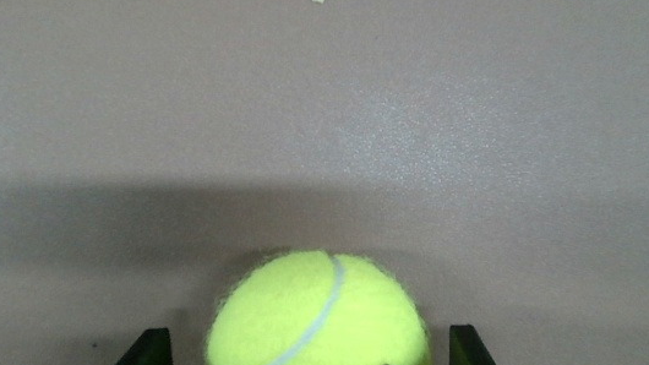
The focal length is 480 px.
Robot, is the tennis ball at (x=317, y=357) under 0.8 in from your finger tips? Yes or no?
no
